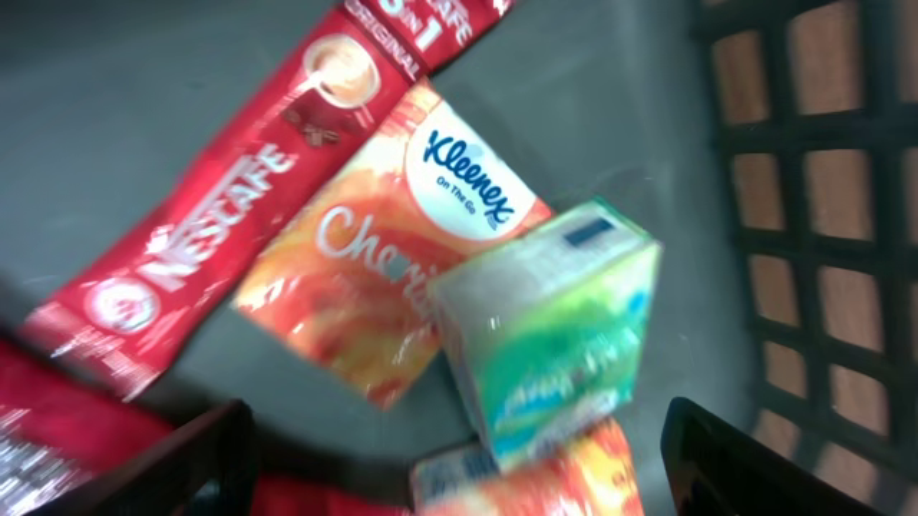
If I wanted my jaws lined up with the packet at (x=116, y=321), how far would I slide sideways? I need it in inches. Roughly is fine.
Left by 4 inches.
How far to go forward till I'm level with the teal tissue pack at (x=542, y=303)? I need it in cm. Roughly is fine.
About 2 centimetres.
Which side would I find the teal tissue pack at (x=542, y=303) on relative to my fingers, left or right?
Right.
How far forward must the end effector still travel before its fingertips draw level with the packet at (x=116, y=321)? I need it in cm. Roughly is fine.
About 3 centimetres.
